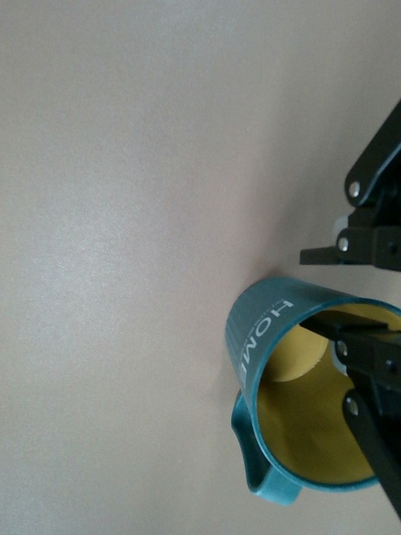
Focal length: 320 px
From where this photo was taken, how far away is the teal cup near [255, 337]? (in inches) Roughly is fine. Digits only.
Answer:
6
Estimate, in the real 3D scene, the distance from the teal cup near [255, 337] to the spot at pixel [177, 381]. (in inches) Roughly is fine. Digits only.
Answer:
4
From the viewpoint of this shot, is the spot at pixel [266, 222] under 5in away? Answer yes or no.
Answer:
no
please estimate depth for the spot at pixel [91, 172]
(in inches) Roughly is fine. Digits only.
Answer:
8
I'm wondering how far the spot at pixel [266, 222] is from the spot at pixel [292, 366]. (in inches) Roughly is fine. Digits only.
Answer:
4
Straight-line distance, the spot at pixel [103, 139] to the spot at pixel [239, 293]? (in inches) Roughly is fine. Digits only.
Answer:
5
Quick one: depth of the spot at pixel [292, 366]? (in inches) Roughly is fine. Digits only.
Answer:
9
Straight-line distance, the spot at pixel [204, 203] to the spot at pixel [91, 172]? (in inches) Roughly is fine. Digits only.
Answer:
3
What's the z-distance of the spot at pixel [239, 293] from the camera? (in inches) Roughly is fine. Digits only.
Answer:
9
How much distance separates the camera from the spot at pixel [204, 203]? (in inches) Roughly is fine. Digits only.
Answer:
9
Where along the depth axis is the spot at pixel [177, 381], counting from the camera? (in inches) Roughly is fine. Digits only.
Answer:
9
